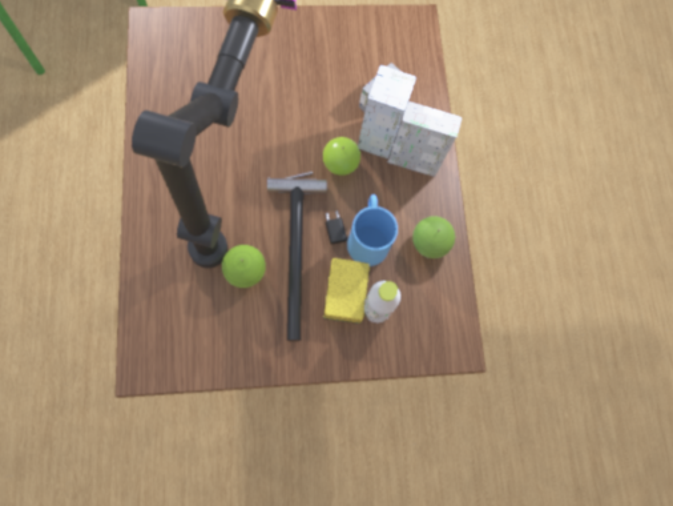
dist the spot at pixel [386, 123] to the sponge at [346, 290] (meters): 0.30
estimated 3D distance, the mug at [373, 235] to the box at [423, 139] (meters): 0.20
3D distance between the spot at pixel [91, 417] and the spot at pixel [378, 482] (meters): 0.78
the box at [423, 139] depth (meters): 1.13
the mug at [373, 235] camera depth (meters): 1.21
